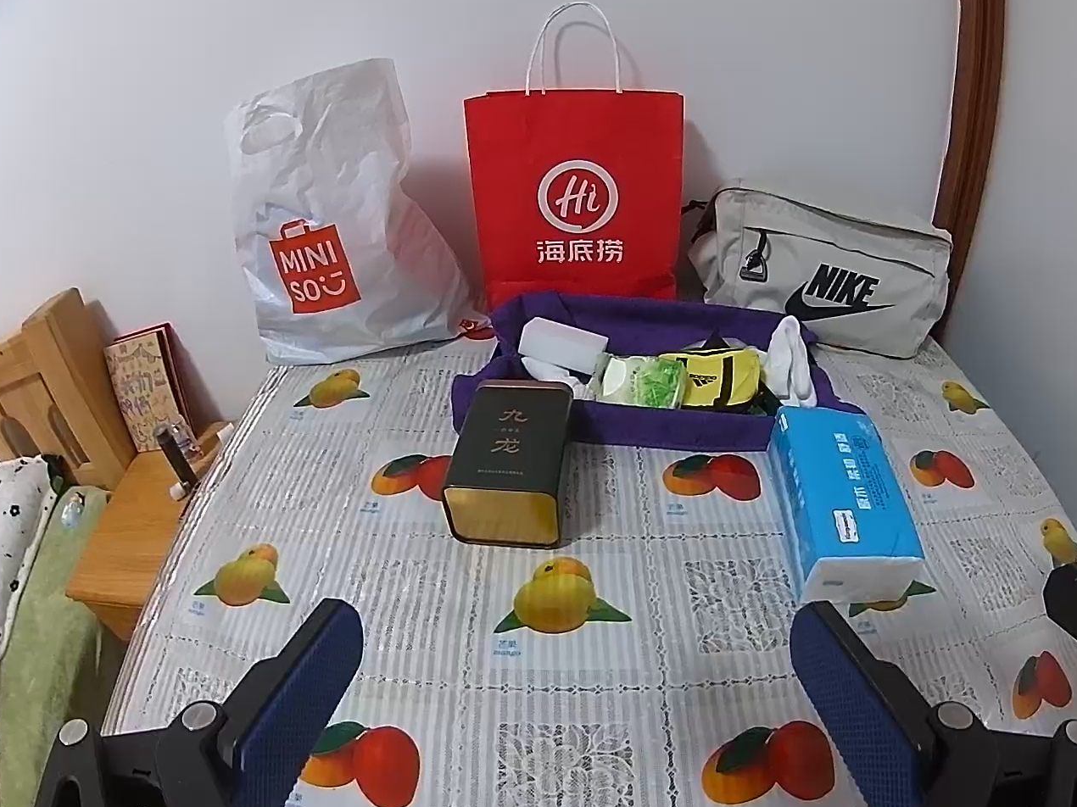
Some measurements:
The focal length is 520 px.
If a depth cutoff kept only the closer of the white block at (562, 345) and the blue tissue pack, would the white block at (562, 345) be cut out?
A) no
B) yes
B
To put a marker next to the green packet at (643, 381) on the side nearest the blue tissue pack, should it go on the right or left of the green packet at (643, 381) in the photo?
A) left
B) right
B
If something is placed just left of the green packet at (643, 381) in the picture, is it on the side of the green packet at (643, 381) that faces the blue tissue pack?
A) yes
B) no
B
